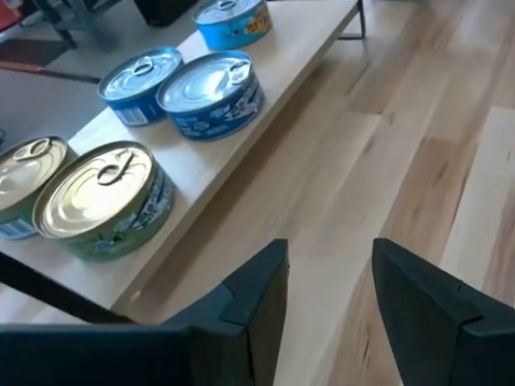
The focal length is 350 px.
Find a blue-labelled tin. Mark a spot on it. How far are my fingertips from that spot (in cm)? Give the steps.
Where the fingertips would meet: at (335, 256), depth ≈ 11.0 cm
Blue-labelled tin: at (129, 85), depth ≈ 31.9 cm
Ahead = object depth - fingertip depth = 31.9 - 11.0 = 20.9 cm
Right of the fingertips ≈ -16.9 cm
Down from the fingertips ≈ -12.1 cm
Total distance = √(ahead² + right² + down²) = √(20.9² + (-16.9)² + (-12.1)²) = 29.5 cm
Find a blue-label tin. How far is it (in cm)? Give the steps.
Pixel: (232, 19)
Edge pixels: (197, 26), (271, 20)
Size in the image = √((271 - 197)² + (26 - 20)²) = 74 px
Actual size ≈ 8.1 cm
Distance = focal length · actual size / size in the image = 350 · 8.1 / 74 = 38.3 cm
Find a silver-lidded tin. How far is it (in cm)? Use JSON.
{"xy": [102, 206], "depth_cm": 21.8}
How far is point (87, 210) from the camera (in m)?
0.220
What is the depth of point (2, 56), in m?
3.508
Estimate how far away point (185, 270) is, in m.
0.268
